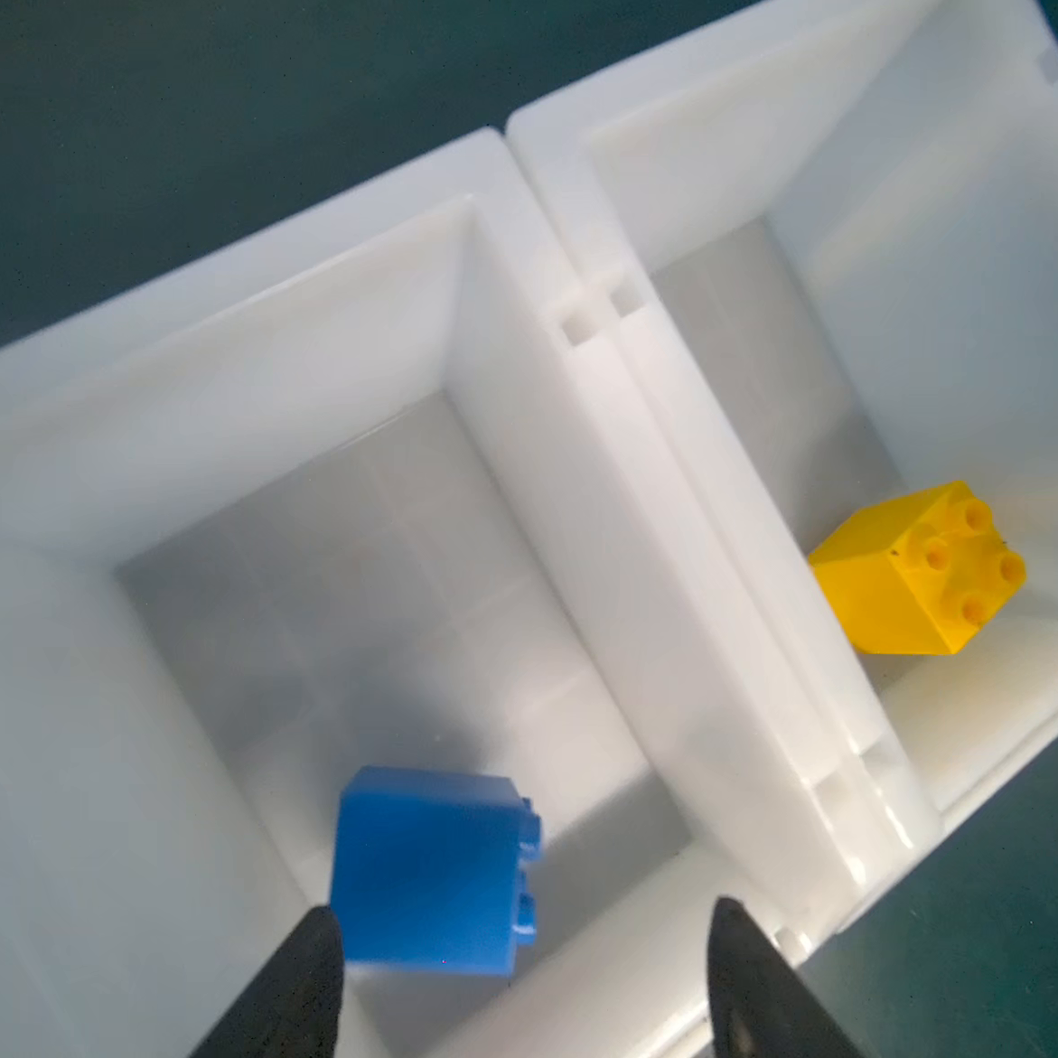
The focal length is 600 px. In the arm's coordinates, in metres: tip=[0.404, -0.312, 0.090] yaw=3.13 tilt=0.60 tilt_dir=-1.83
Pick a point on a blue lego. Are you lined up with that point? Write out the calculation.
Blue lego: at (439, 834)
Spot straight below the gripper: (486, 833)
Error right in the image ≈ -0.010 m
Error up in the image ≈ 0.000 m
Image right, in the arm's axes = (cos(yaw), sin(yaw)) = (cos(3.13), sin(3.13)) = (-1.000, 0.012)
Image up, in the arm's axes = (-sin(yaw), cos(yaw)) = (-0.012, -1.000)
Move = error right · image right + error up · image up = -0.010 · (-1.000, 0.012) + 0.000 · (-0.012, -1.000) = (0.010, 0.000) m
New position = tip + move = (0.404, -0.312) + (0.010, 0.000) = (0.414, -0.312) m
Length of the move = √(0.010² + 0.000²) = 0.010 m
Lined up (within 0.02 m)? 0.010 < 0.02, so yes
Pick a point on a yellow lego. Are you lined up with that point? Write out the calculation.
Yellow lego: at (915, 571)
Spot straight below the gripper: (486, 833)
Error right in the image ≈ 0.110 m
Error up in the image ≈ 0.056 m
Image right, in the arm's axes = (cos(yaw), sin(yaw)) = (cos(3.13), sin(3.13)) = (-1.000, 0.012)
Image up, in the arm's axes = (-sin(yaw), cos(yaw)) = (-0.012, -1.000)
Move = error right · image right + error up · image up = 0.110 · (-1.000, 0.012) + 0.056 · (-0.012, -1.000) = (-0.111, -0.055) m
New position = tip + move = (0.404, -0.312) + (-0.111, -0.055) = (0.293, -0.367) m
Length of the move = √((-0.111)² + (-0.055)²) = 0.124 m
Lined up (within 0.02 m)? 0.124 ≥ 0.02, so no
